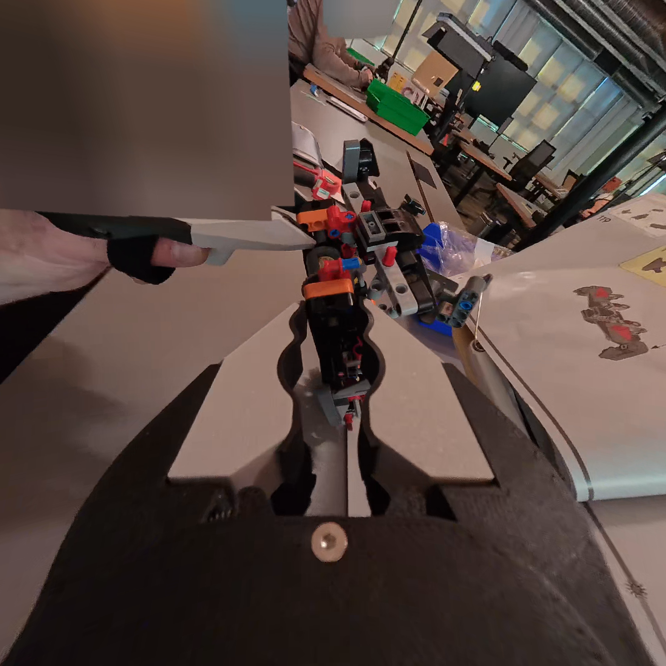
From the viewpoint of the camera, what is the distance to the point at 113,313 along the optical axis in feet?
1.019

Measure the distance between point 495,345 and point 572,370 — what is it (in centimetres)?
4.9

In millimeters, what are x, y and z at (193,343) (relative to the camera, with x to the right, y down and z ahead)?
(-151, 11, 330)

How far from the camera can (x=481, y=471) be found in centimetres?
6.4

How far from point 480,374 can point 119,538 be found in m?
0.227

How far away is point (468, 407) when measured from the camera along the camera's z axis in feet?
0.260

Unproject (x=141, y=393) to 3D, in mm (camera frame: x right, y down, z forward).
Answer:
(-174, 54, 277)

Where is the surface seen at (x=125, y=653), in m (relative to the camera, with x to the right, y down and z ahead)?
(-0.026, 0.041, 0.039)

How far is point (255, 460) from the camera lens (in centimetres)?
6.6

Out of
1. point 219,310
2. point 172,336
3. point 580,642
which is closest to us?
point 580,642

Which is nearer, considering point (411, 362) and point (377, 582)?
point (377, 582)

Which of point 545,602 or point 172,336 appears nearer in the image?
point 545,602

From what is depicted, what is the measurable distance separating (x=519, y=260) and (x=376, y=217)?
22.0 cm

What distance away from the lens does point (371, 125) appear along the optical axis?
149.9cm

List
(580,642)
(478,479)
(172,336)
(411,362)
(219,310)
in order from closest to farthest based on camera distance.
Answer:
(580,642)
(478,479)
(411,362)
(172,336)
(219,310)

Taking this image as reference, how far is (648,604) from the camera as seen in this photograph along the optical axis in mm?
123

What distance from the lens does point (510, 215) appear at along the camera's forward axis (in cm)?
263.5

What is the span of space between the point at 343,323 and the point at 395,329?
3.9 centimetres

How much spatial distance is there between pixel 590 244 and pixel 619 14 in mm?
7889

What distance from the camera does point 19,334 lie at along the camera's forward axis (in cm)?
26.8

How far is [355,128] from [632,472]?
1.504 metres

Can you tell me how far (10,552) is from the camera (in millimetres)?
188
